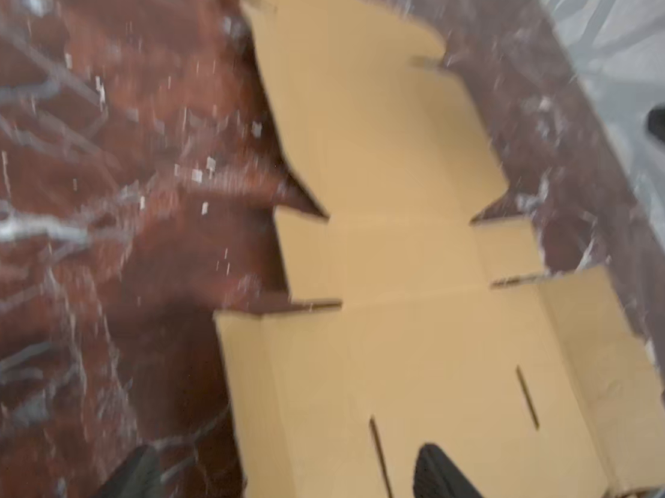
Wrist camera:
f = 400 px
Prompt: Distance of the spot at (565, 317) from the lens?
Response: roughly 35.7 centimeters

Prompt: Depth of the spot at (625, 431) from the viewer?
Response: roughly 32.8 centimeters

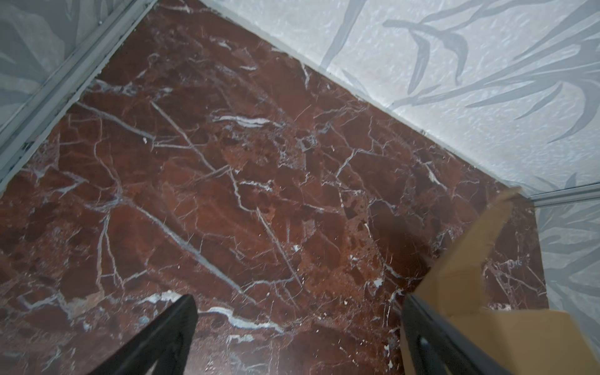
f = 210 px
Prompt: Distance of the spot at (444, 118) from the lens?
Response: roughly 54.2 centimeters

Prompt: Depth of the spot at (342, 341) from the viewer?
Response: roughly 34.4 centimeters

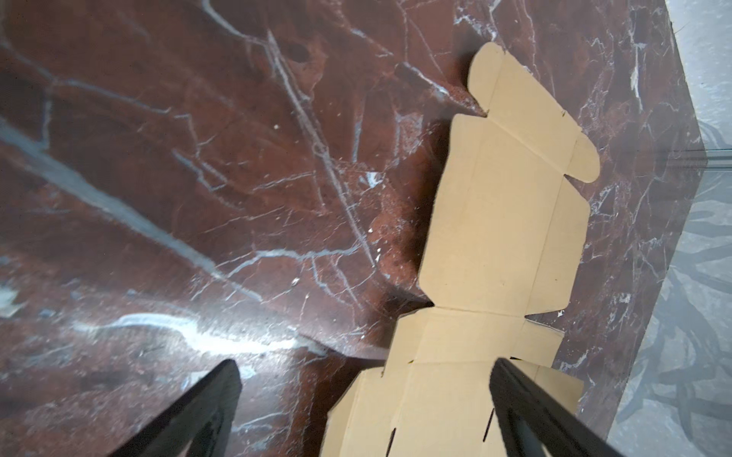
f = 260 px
Prompt: Distance of the spot at (307, 184) from the lens?
Response: roughly 15.1 centimeters

Prompt: Depth of the spot at (556, 29) from the viewer?
Response: roughly 23.4 centimeters

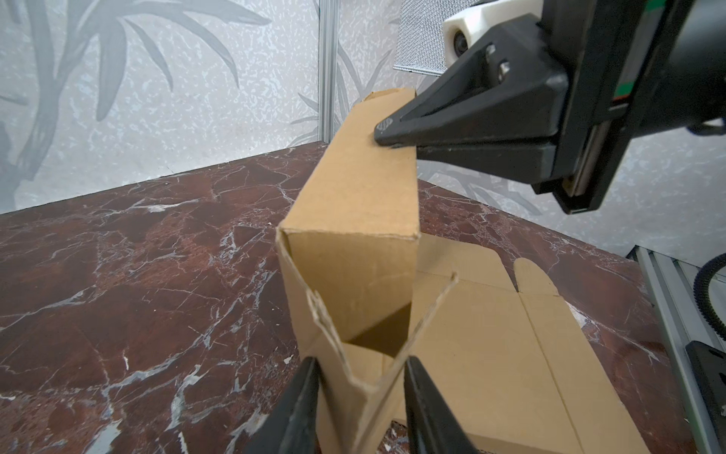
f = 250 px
Prompt: Distance of the spot at (429, 400) from the lens?
Response: roughly 7.0 centimeters

Prompt: Depth of the spot at (574, 348) from the viewer?
Response: roughly 24.0 centimeters

